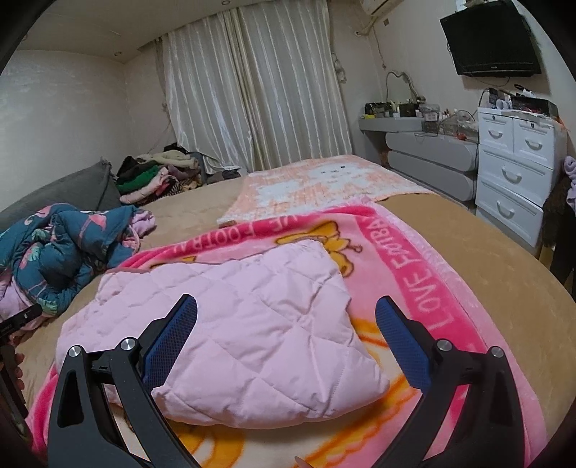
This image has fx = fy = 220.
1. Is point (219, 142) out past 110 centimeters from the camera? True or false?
true
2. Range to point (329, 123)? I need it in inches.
Somewhere near 93.0 inches.
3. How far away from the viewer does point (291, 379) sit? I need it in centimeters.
Looks like 16.9 centimeters.
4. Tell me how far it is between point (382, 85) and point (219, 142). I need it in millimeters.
Close to 2174 millimeters.
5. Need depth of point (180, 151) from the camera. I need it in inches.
I'd say 91.1 inches.
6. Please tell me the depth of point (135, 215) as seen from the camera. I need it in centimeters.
I'd say 91.1 centimeters.
